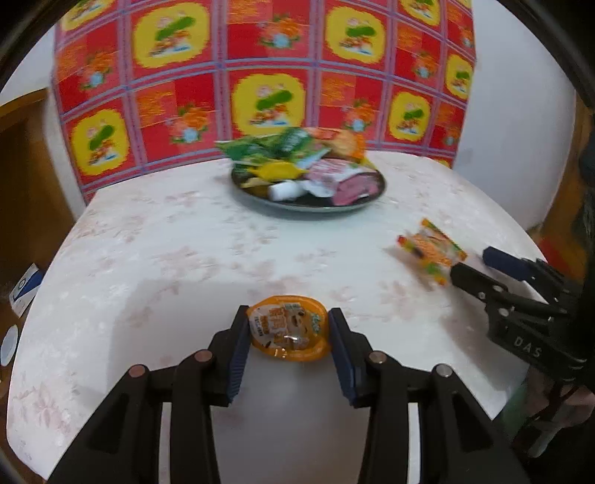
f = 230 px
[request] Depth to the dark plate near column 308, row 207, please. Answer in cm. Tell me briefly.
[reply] Somewhere near 18.0cm.
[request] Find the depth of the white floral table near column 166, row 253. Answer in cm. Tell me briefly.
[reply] Around 16.8cm.
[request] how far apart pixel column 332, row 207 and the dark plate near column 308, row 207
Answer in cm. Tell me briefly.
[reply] 2.0cm
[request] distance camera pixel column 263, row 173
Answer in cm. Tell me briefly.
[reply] 18.0cm, roughly.
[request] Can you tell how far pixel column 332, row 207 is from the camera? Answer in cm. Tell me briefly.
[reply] Looks like 18.2cm.
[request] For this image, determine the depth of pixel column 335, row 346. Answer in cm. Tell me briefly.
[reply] It's about 9.3cm away.
